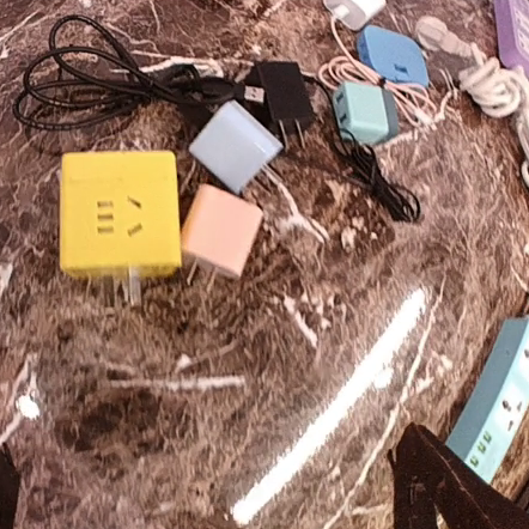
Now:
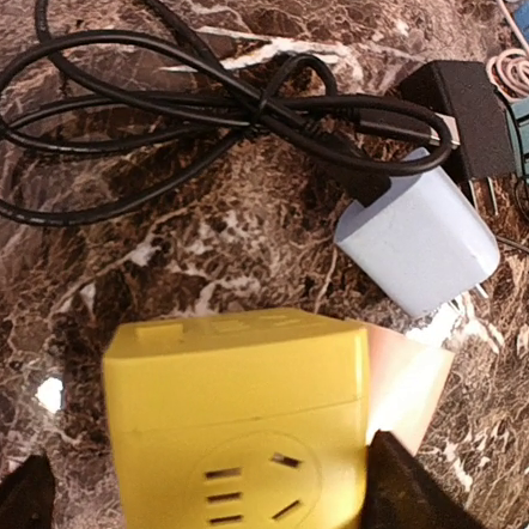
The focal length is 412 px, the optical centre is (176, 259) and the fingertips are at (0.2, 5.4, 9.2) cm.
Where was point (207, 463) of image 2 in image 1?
[98, 197]
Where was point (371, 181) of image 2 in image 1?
[202, 115]
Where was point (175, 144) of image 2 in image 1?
[112, 105]
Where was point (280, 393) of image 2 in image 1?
[131, 170]
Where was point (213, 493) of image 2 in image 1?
[100, 213]
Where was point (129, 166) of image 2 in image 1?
[88, 115]
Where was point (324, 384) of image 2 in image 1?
[151, 169]
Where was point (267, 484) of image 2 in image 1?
[125, 212]
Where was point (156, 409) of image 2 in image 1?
[80, 171]
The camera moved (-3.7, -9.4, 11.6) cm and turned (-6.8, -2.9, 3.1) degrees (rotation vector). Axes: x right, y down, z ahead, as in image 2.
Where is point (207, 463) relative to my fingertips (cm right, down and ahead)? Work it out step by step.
Match in image 1: (98, 197)
Lens distortion: significant, but it mostly cancels in the depth
Without the rotation = (98, 197) rotated by (6.8, 2.9, -3.1) degrees = (113, 150)
Shift in y = 150 - 463 = -313 px
Pixels from centre = 150 - 259 = -109 px
Depth = (focal length · move down - pixels from centre · move ahead) / shift = (412 · (-9.4) - (-109) · 11.6) / (-313) = (-3872.8 - (-1264.4)) / (-313) = -2608.4 / (-313) = 8.3 cm
Right of the camera ≈ 0.7 cm
Down from the camera ≈ 4.5 cm
Offset = (right, down, depth) - fingertips = (0.7, 4.5, 8.3) - (0.2, 5.4, 9.2) = (0.5, -0.9, -0.9) cm
Is that point where the fingertips would close? maybe
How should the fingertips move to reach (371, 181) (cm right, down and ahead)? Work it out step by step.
Match in image 1: (202, 115)
Lens distortion: too large to triangulate
Depth ≈ 11.6 cm
Right of the camera ≈ 6.0 cm
Down from the camera ≈ -2.4 cm
Offset = (right, down, depth) - fingertips = (6.0, -2.4, 11.6) - (0.2, 5.4, 9.2) = (5.8, -7.8, 2.4) cm
Is that point where the fingertips would close? no
